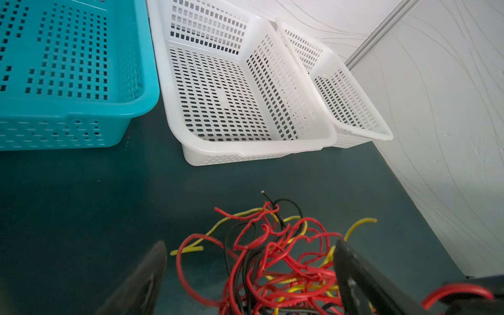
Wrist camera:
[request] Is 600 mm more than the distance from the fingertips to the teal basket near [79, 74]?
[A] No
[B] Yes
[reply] [B]
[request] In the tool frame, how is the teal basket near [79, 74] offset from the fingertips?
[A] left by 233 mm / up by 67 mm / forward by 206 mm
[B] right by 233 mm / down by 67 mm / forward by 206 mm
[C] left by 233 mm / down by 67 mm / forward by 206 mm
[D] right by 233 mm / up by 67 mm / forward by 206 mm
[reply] [A]
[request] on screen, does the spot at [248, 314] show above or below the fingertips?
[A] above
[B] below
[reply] [B]
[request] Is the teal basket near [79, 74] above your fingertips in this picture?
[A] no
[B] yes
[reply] [B]
